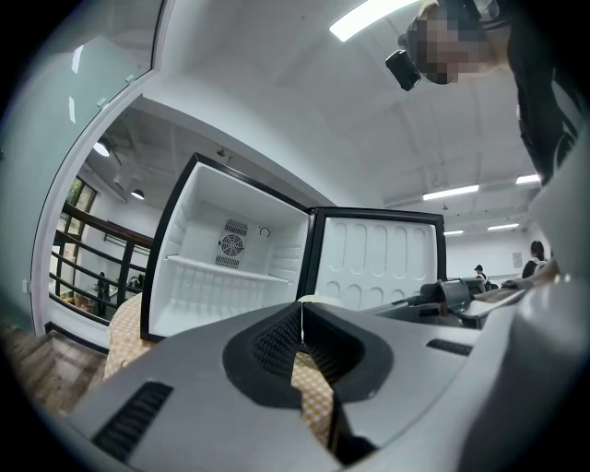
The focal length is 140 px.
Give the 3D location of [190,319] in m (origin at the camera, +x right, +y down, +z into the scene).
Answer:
(-0.303, 0.240, 0.304)

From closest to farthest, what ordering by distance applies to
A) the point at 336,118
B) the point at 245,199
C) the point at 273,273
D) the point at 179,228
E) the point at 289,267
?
the point at 179,228 → the point at 245,199 → the point at 289,267 → the point at 273,273 → the point at 336,118

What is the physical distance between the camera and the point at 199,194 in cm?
40.5

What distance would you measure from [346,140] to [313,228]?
2363mm

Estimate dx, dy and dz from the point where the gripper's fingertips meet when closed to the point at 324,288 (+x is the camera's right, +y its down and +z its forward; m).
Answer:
(0.072, 0.097, 0.271)

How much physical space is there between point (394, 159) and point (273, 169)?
7.443 ft

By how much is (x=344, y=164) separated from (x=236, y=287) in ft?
8.425

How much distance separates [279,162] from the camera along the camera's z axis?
150.7 cm

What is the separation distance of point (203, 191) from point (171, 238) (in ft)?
0.659

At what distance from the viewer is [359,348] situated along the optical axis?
51 millimetres

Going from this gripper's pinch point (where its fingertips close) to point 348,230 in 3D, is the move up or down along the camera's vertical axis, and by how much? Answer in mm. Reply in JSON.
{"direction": "up", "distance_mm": 67}

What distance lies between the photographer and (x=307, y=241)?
44.6 centimetres

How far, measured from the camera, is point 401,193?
2.891m

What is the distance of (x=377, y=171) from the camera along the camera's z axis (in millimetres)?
2500

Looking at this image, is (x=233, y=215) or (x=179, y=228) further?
(x=233, y=215)

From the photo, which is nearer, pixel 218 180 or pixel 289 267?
pixel 218 180

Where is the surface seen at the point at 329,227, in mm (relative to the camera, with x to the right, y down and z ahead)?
(101, -26, 423)

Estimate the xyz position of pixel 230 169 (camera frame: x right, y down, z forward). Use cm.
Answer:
(-17.7, -17.7, 32.9)

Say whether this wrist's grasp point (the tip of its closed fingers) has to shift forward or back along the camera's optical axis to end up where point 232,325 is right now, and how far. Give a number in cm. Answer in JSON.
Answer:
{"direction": "back", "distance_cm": 4.2}

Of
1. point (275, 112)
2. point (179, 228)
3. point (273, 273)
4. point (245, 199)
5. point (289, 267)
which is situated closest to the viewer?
point (179, 228)

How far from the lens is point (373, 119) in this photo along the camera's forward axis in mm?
1563

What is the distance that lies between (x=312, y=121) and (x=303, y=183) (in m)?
0.990

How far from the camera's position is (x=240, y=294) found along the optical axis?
1.662 ft

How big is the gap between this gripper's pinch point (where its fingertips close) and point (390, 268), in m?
0.340

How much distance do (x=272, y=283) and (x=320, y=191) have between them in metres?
1.648

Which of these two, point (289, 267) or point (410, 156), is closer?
point (289, 267)

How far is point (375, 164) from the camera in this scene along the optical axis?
234.1 centimetres
